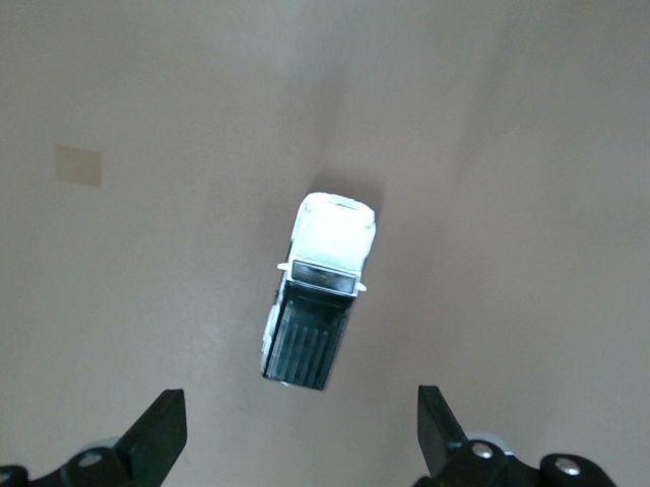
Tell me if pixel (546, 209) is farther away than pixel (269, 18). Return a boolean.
true
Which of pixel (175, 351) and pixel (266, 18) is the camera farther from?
pixel (175, 351)
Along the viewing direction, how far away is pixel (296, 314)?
24.5cm
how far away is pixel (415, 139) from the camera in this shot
25.8cm
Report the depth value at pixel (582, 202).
27.2cm
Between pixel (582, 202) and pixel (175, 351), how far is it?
31.8cm
